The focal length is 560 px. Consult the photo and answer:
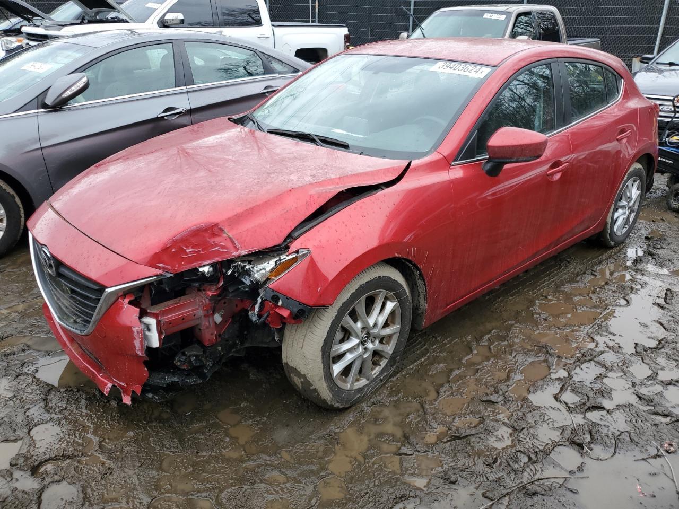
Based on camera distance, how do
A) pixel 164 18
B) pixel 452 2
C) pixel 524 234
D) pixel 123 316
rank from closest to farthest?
pixel 123 316
pixel 524 234
pixel 164 18
pixel 452 2

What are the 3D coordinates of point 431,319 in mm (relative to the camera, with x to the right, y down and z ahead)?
(520, 370, 3154)

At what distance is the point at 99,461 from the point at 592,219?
3.65 meters

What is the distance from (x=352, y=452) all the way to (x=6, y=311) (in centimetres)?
252

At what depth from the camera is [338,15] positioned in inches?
636

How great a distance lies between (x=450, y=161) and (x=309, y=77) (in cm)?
144

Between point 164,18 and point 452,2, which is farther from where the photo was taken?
point 452,2

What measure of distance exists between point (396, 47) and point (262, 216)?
6.46 ft

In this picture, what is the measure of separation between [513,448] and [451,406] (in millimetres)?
382

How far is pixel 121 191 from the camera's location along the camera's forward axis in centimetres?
272

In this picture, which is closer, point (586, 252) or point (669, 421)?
point (669, 421)

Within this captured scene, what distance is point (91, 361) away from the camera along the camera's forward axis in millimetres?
2584

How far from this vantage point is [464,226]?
9.89 ft

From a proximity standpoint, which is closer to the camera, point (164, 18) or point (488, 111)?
point (488, 111)

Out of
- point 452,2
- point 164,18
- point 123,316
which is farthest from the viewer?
point 452,2

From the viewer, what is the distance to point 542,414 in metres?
2.89

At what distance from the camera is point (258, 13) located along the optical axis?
868 centimetres

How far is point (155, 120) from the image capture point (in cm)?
472

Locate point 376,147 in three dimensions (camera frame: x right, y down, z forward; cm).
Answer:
(20, -59, 305)

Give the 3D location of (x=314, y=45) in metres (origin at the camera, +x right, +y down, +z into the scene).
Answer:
(-0.42, -3.50, 9.37)

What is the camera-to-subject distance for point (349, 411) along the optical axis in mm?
2850

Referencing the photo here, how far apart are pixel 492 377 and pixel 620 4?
12405mm

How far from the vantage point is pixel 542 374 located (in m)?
3.21
